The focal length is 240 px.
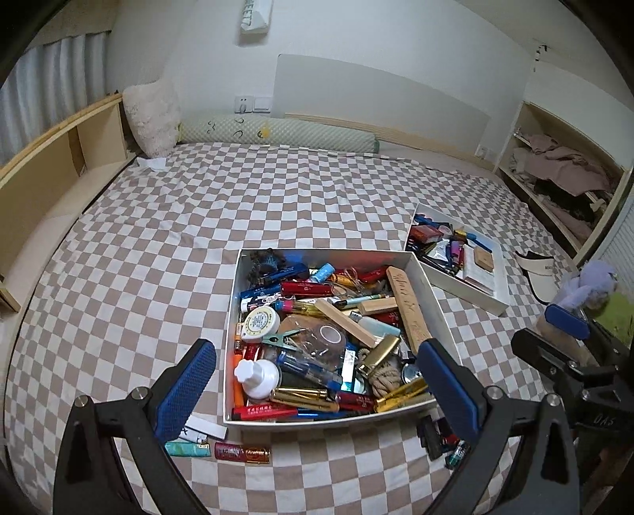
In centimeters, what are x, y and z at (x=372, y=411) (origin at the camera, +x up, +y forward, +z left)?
(-17.1, 25.2, -6.8)

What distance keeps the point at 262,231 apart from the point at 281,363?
0.339 m

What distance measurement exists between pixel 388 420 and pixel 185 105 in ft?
4.309

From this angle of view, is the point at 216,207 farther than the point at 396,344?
Yes

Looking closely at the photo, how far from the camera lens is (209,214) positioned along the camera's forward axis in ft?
1.752

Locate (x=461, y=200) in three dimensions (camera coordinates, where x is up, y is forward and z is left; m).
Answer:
(0.270, 0.813, -0.573)

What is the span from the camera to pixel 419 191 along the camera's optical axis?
0.770 meters

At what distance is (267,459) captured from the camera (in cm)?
24.7

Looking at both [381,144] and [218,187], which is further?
[381,144]

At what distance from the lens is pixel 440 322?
12.70 inches

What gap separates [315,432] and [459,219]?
2.455ft

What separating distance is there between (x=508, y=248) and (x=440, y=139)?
2.254 ft

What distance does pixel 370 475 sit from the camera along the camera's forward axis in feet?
0.804

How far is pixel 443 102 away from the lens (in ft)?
2.793

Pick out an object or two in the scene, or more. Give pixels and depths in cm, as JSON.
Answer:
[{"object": "box", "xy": [234, 301], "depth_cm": 30.4}, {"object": "red lighter", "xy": [243, 453], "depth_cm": 24.5}]

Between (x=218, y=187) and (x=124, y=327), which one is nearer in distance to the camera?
(x=124, y=327)

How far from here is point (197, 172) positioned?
2.111 feet

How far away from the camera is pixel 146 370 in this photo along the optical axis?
0.941 feet
